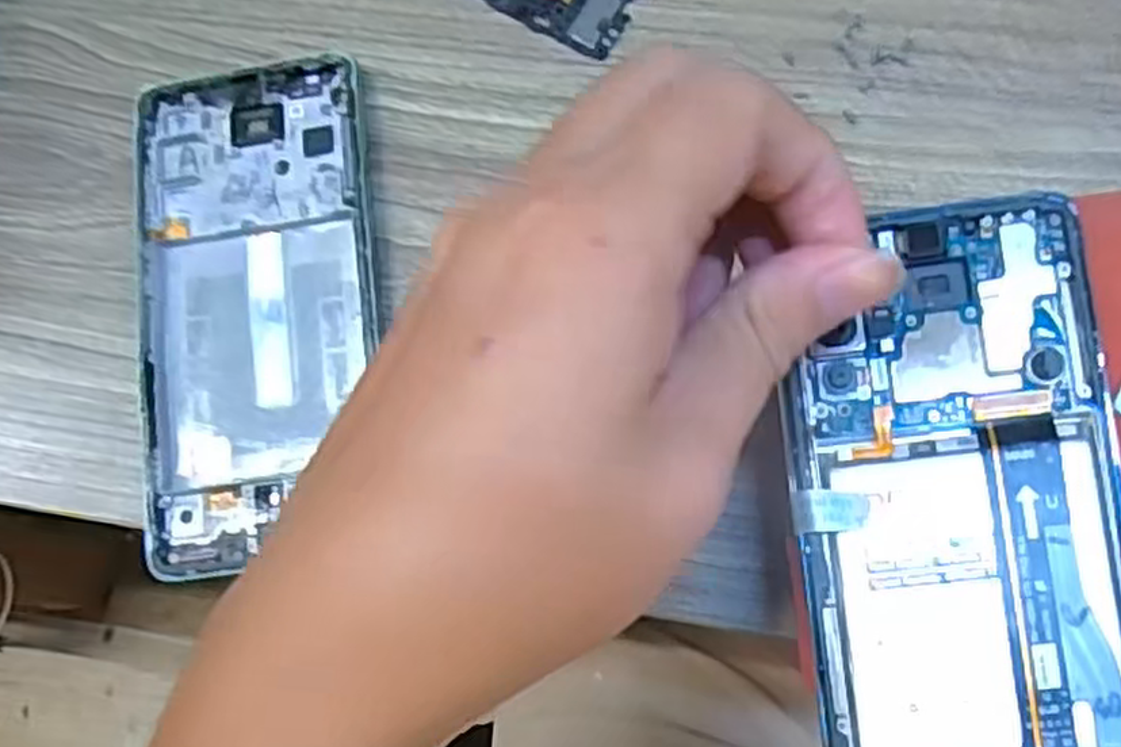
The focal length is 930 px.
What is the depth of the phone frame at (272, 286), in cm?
28.1
